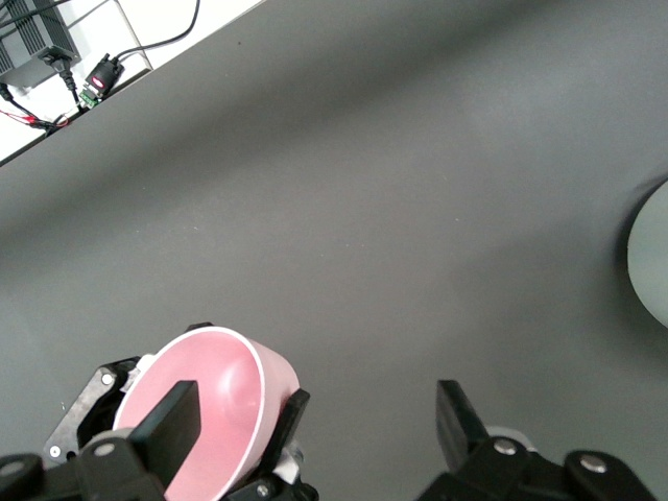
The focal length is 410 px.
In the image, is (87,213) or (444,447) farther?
(87,213)

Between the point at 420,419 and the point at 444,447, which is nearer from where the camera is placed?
the point at 444,447

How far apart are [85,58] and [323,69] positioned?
39.6 centimetres

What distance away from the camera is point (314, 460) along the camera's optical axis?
66.7 centimetres

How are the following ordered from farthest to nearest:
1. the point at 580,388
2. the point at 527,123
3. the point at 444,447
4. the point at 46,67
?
the point at 46,67 > the point at 580,388 > the point at 527,123 > the point at 444,447

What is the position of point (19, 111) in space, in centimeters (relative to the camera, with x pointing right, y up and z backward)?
(-53.0, 23.5, -66.8)

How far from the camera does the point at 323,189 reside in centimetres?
60.4

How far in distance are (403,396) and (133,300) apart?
475 mm

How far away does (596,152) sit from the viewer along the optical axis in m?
0.539

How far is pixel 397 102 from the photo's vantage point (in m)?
0.571

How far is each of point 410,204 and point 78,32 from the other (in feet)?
1.956

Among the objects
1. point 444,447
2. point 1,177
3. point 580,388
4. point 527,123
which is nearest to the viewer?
point 444,447

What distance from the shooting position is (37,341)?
2.389 feet

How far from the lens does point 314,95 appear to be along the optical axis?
0.587m

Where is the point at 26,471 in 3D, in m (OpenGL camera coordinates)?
(-0.076, -0.053, -0.098)

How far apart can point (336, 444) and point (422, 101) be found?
0.546m

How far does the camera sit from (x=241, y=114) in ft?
1.995

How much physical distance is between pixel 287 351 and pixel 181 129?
1.269 feet

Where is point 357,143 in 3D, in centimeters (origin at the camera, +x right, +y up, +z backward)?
(3.0, 15.8, -58.7)

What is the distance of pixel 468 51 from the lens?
21.53 inches

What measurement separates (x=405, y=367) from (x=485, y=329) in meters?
0.134

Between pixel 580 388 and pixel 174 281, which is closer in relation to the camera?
pixel 580 388

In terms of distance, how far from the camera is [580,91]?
531 millimetres
